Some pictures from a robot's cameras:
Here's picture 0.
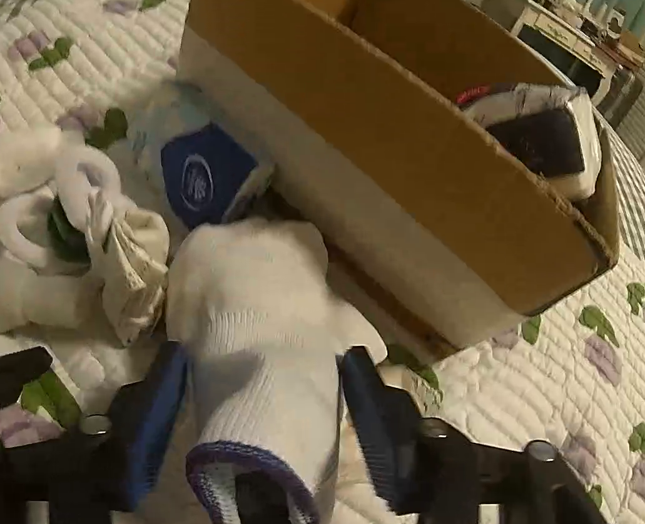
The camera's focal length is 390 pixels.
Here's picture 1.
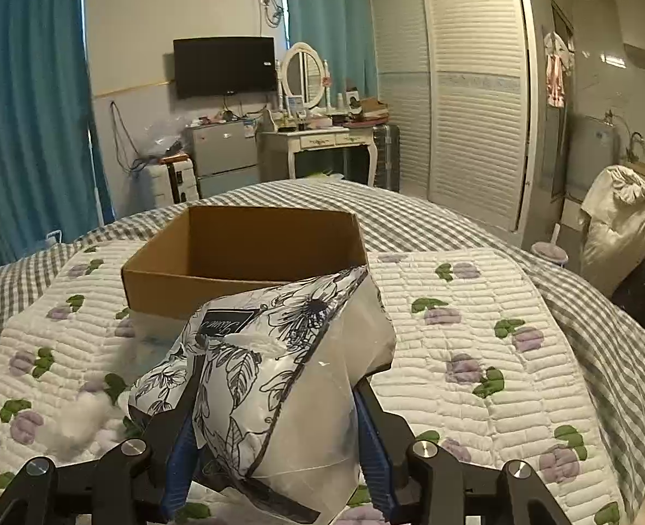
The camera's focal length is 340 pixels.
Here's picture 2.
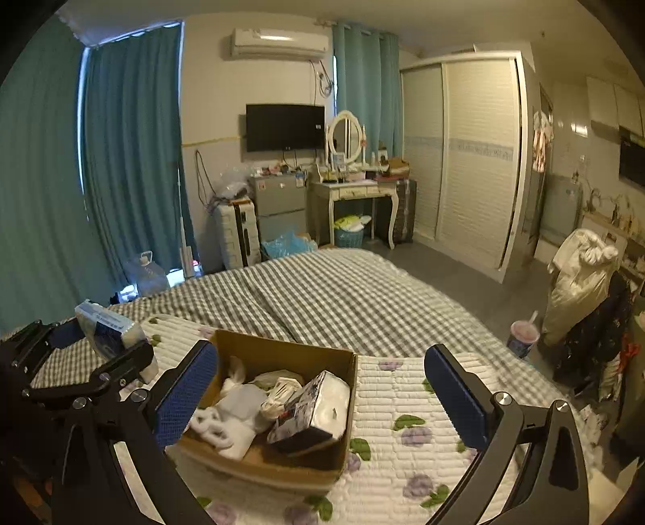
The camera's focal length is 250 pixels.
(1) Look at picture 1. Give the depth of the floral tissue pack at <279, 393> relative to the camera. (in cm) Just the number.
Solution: 8.3
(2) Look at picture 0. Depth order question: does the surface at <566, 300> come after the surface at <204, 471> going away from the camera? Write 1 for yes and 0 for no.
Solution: 1
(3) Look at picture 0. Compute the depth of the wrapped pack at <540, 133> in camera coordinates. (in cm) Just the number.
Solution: 14.4
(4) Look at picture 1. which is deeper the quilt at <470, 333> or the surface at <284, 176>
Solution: surface at <284, 176>
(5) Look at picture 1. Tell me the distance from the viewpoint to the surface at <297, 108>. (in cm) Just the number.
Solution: 233.5
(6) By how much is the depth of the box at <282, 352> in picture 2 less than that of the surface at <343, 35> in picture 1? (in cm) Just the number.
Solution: 200.1
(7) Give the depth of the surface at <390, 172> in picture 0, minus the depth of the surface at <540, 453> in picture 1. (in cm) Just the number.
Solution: -8.4
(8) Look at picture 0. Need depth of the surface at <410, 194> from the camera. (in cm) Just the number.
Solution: 14.2
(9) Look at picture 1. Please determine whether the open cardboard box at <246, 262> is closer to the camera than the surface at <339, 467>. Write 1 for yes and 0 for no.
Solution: 0
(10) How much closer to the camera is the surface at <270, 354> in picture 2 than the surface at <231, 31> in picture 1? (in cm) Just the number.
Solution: 156.1
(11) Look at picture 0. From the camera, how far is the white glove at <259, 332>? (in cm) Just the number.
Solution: 11.2
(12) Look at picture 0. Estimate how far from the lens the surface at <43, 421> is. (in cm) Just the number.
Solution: 11.4
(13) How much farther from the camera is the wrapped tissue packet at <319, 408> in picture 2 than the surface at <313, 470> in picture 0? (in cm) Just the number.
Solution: 16.3
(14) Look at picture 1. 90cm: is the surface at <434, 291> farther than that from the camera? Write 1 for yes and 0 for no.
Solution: 0
